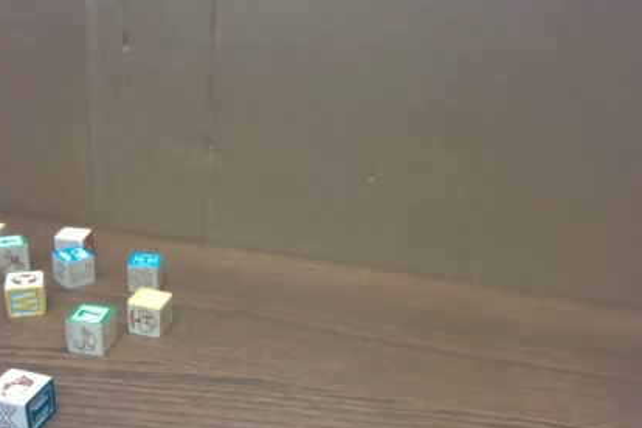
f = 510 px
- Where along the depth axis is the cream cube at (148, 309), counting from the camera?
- Approximately 43.5 cm.
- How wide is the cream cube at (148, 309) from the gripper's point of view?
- Approximately 3.7 cm.
